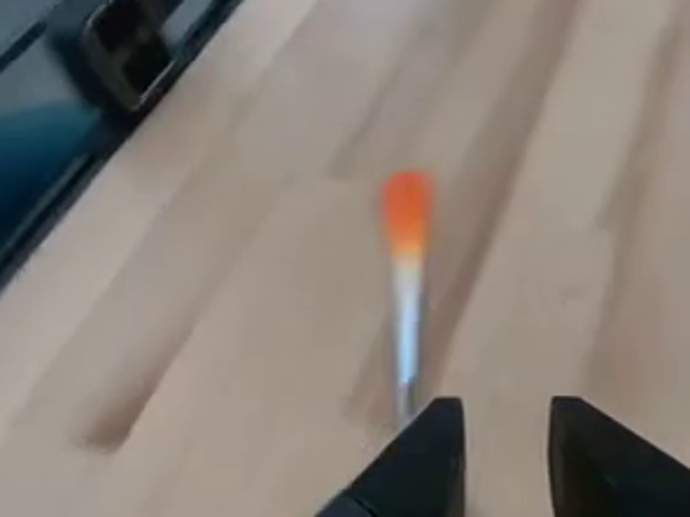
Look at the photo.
What is the Euclidean distance between the spot at pixel 525,238 and the spot @ 406,271 (m)? Digits only.
Answer: 0.043
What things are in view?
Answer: Orange-ended silver utensil, black gripper fingers, wooden surface, dark object in the corner
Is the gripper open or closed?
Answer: Partly open
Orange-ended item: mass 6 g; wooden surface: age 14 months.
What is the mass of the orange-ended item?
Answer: The orange-ended item has a mass of 6 g.
Pick the farther one: the spot at pixel 546,78 or the spot @ 406,271.
Answer: spot at pixel 546,78
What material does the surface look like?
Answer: Wood
